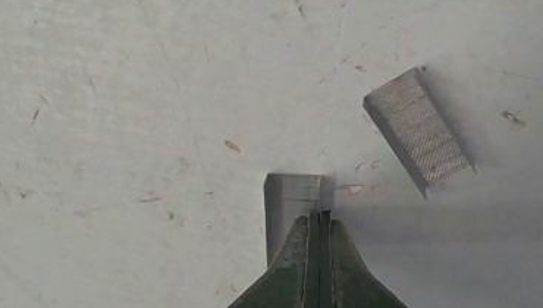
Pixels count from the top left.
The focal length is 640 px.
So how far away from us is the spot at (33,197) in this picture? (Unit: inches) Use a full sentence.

The range from the camera to the spot at (33,197) is 6.4 inches.

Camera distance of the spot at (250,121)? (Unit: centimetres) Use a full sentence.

The spot at (250,121) is at a depth of 14.4 centimetres.

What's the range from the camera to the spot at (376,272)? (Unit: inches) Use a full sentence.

The spot at (376,272) has a depth from the camera of 6.1 inches.

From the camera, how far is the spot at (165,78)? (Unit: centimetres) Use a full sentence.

The spot at (165,78) has a depth from the camera of 14.3 centimetres.

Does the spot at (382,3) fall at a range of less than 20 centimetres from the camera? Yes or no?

yes

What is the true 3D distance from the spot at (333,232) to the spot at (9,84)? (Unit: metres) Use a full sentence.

The spot at (333,232) and the spot at (9,84) sit about 0.082 metres from each other.

